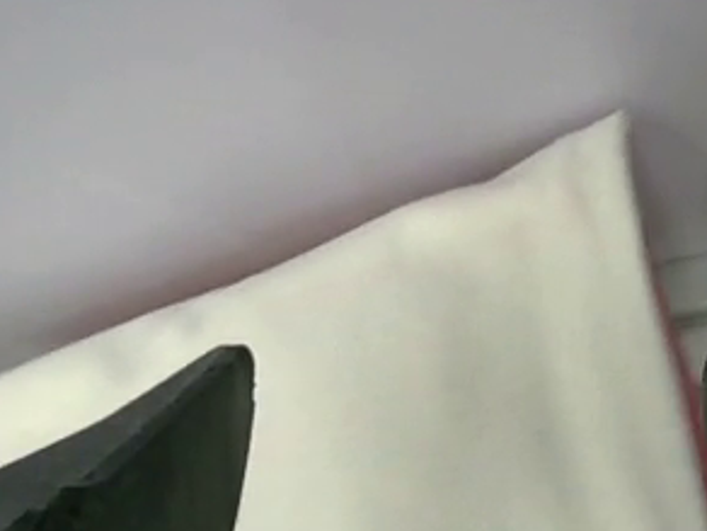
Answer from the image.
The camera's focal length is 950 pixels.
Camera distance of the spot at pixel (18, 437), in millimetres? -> 348 millimetres from the camera.
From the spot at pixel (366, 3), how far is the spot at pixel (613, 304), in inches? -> Close to 4.4 inches.
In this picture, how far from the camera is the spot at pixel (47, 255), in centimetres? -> It's 33.4 centimetres away.
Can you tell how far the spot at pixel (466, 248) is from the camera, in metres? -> That's 0.290 metres.
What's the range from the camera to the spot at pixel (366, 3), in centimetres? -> 22.5 centimetres from the camera.
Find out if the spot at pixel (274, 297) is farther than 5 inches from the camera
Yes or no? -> Yes
